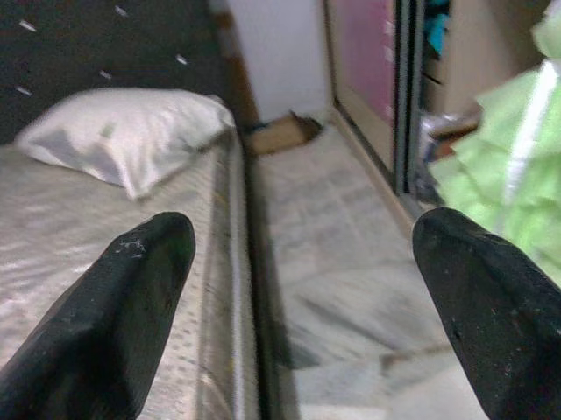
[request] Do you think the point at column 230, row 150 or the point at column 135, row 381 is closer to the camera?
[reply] the point at column 135, row 381
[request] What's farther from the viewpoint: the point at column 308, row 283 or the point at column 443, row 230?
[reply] the point at column 308, row 283
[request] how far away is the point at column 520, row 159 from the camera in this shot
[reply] approximately 0.635 meters
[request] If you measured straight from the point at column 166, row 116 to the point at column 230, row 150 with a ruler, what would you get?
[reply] approximately 0.224 meters
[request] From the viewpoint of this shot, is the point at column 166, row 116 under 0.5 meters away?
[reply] no
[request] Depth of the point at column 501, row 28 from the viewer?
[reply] approximately 0.876 meters
